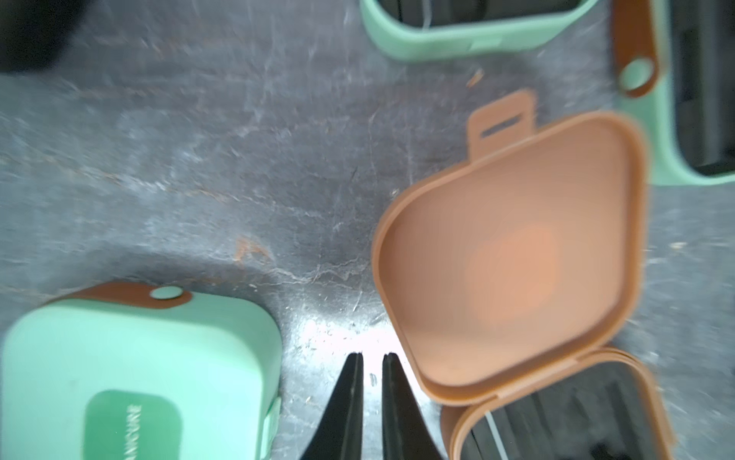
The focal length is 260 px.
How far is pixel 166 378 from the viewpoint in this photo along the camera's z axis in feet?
0.349

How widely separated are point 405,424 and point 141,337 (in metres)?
0.110

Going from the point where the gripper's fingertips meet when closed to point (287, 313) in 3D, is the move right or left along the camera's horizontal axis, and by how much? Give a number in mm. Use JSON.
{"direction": "left", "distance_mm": 43}

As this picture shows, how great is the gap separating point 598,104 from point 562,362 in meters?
0.125

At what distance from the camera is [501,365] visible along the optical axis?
13.4 cm

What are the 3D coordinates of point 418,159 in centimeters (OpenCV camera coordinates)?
(2.5, -3.0, 13.0)

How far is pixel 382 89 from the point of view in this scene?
0.126 meters

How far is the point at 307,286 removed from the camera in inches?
5.28

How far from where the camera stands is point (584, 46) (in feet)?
0.422

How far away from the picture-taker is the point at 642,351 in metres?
0.146

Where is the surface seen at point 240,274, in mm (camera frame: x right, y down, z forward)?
(-66, 24, 132)

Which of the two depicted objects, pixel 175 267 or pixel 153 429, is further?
pixel 175 267

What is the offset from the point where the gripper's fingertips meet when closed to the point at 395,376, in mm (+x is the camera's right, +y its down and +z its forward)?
(8, -6, -16)

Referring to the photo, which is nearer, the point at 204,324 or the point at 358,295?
the point at 204,324

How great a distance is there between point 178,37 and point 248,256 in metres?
0.102

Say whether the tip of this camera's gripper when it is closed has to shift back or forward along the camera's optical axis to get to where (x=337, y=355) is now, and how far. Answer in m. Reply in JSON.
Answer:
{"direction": "forward", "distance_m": 0.043}

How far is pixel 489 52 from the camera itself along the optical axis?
0.126 metres

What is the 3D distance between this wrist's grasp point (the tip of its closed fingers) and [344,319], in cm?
4.4

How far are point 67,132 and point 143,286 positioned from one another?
7.7 centimetres

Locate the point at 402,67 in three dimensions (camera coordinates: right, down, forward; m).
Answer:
(0.016, -0.072, 0.126)

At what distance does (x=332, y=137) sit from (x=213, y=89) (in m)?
0.060

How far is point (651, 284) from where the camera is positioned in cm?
14.2

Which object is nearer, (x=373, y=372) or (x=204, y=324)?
(x=204, y=324)

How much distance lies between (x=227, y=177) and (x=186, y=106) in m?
0.036

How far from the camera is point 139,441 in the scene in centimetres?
10.9
